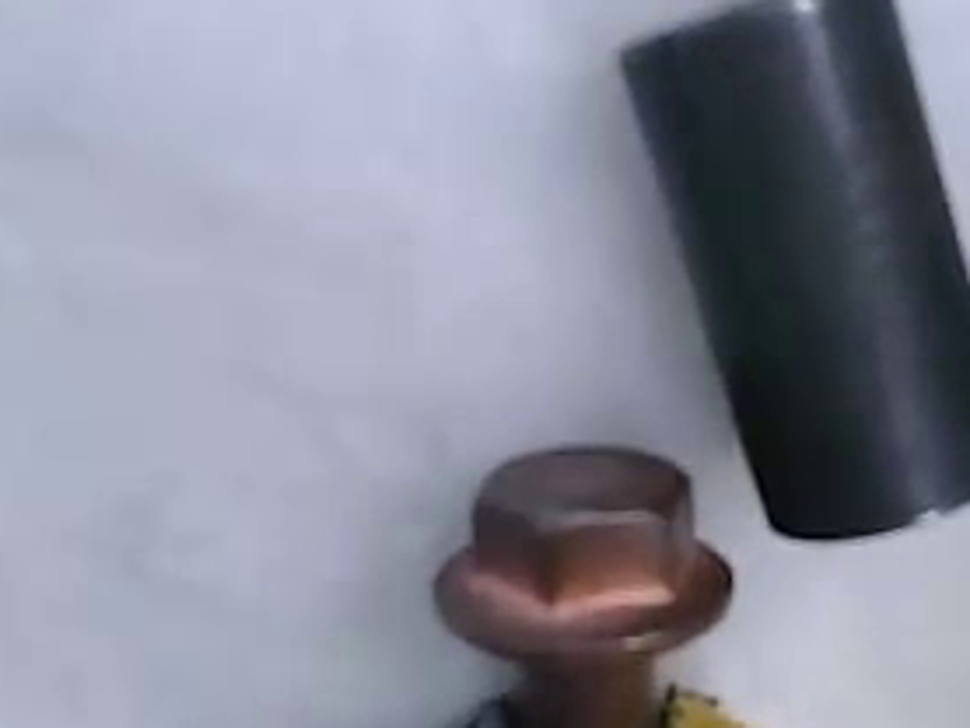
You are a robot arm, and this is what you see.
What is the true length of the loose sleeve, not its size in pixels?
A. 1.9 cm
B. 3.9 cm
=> B
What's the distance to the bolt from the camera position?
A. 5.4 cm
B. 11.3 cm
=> B
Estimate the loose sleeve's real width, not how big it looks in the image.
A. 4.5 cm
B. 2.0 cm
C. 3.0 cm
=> B
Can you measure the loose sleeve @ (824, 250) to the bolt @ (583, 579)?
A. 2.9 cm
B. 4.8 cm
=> A
